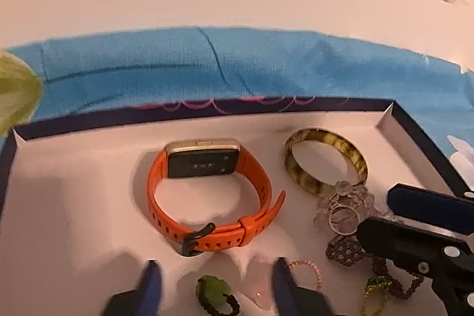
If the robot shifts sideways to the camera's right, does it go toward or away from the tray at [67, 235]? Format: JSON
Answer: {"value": "away from"}
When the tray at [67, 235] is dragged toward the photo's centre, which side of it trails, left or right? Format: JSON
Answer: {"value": "left"}
